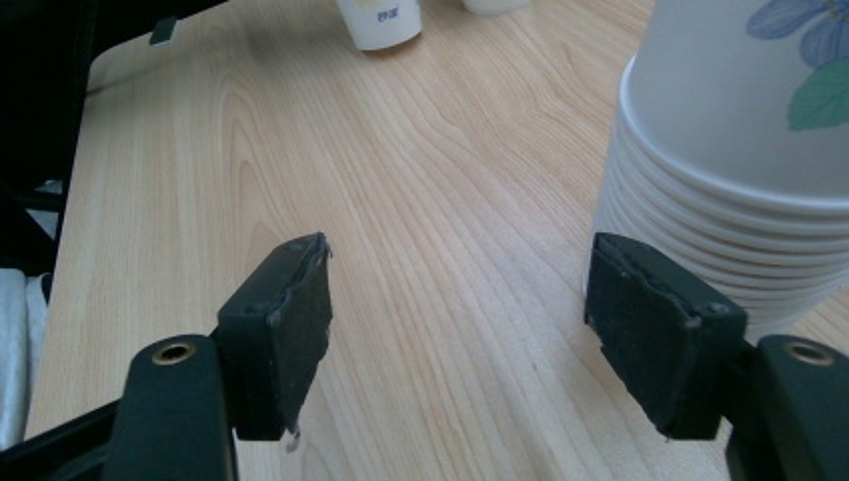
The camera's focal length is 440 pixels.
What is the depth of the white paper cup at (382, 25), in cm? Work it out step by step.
Actual size ≈ 5.4 cm
Opposite edges: (347, 25), (421, 25)
Size in pixels = 421 − 347 = 74 px
Depth = focal length × actual size / size in pixels = 440 × 5.4 / 74 = 32.1 cm
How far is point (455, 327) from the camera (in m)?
0.189
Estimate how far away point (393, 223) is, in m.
0.229
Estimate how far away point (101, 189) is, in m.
0.298
